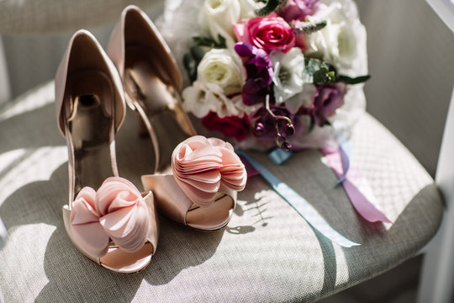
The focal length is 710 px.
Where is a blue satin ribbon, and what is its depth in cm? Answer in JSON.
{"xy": [298, 204], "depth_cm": 60.9}
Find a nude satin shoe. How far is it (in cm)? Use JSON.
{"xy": [94, 162], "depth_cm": 64.1}
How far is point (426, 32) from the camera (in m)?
0.856
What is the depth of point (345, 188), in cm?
62.9
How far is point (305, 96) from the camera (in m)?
0.624
